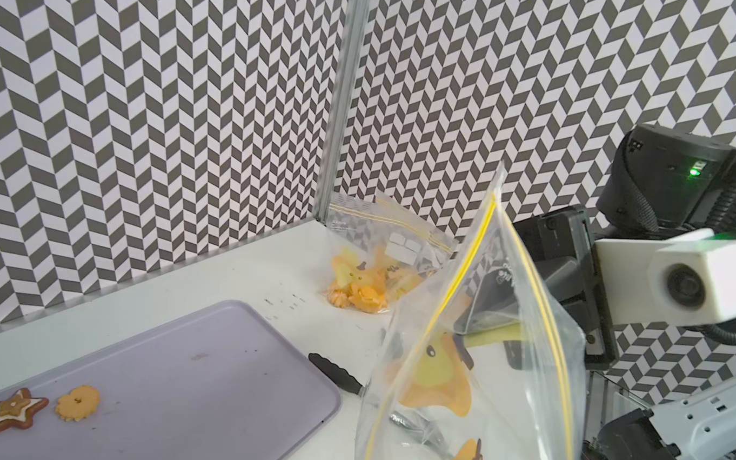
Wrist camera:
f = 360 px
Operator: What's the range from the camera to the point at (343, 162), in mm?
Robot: 945 mm or so.
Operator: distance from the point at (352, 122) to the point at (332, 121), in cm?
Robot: ~4.9 cm
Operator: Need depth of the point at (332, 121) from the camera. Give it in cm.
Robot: 90.9 cm, roughly.
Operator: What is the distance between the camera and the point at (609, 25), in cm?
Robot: Depth: 61.8 cm.
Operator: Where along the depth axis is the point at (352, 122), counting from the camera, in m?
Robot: Close to 0.904 m.
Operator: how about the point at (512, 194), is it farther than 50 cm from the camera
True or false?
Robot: true
